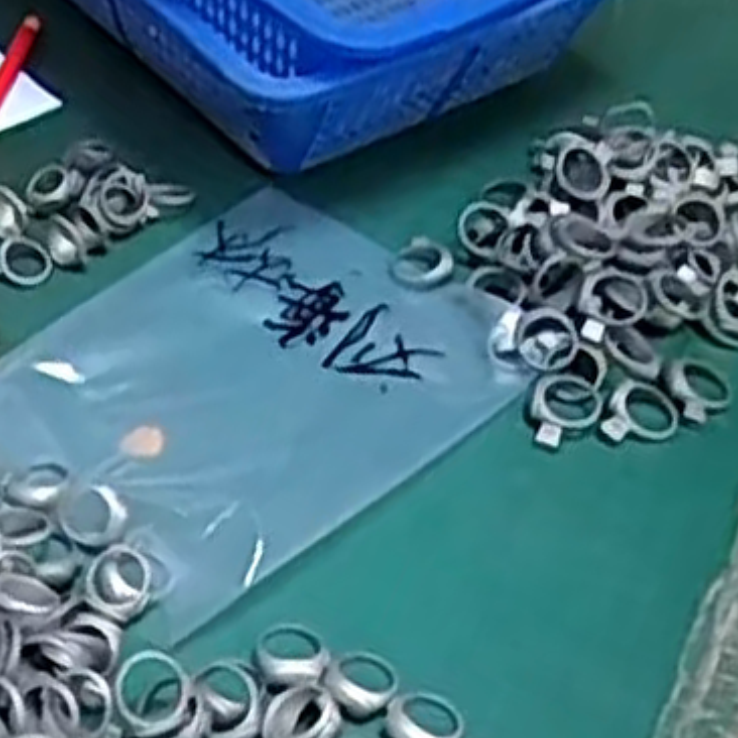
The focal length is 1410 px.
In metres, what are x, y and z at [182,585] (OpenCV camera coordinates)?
(-0.058, 0.068, 0.436)

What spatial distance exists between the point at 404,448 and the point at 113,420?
0.103 metres

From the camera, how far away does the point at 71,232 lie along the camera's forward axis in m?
0.558

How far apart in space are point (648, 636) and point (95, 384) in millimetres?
209

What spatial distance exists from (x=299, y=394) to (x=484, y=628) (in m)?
0.117

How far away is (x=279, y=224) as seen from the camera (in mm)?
586

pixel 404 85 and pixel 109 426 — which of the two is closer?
pixel 109 426

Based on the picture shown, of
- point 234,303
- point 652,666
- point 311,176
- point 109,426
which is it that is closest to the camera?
point 652,666

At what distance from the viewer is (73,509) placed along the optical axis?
456mm

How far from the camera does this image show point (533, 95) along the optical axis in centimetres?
68.1

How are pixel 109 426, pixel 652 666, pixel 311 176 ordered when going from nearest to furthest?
pixel 652 666 < pixel 109 426 < pixel 311 176

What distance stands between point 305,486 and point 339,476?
1.6cm

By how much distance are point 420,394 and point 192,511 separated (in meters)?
0.111

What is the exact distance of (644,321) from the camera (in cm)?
54.3

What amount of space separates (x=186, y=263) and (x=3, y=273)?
73 millimetres

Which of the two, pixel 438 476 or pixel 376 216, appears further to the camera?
pixel 376 216

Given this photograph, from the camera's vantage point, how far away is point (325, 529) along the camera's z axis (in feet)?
1.512

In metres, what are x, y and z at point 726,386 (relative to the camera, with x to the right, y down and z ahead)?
(0.130, 0.006, 0.537)

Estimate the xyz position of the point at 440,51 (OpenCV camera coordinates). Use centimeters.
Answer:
(2.8, -12.7, 56.9)

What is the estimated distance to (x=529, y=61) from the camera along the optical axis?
0.636m

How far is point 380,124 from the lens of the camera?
24.84 inches

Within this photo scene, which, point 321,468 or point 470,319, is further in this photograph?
point 470,319

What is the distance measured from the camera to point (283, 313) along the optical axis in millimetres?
547
